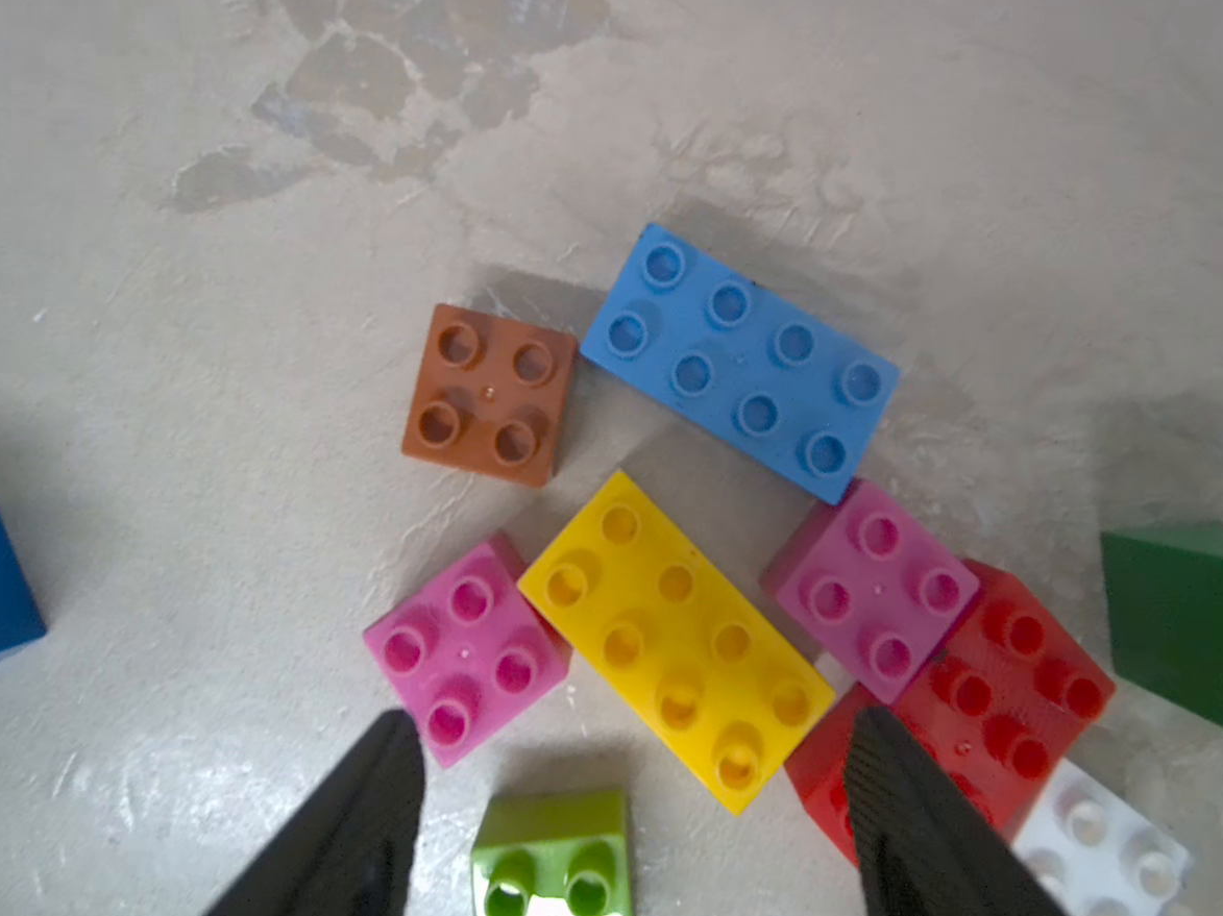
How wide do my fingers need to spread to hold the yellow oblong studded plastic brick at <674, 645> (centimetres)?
3 centimetres.
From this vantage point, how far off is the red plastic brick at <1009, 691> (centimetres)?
15 centimetres.
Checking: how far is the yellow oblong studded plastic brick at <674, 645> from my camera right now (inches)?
6 inches.
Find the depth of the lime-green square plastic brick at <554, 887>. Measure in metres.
0.14 metres.
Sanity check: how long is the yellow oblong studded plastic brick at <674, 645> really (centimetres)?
6 centimetres.
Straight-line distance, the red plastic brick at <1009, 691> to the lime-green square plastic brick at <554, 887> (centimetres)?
10 centimetres.
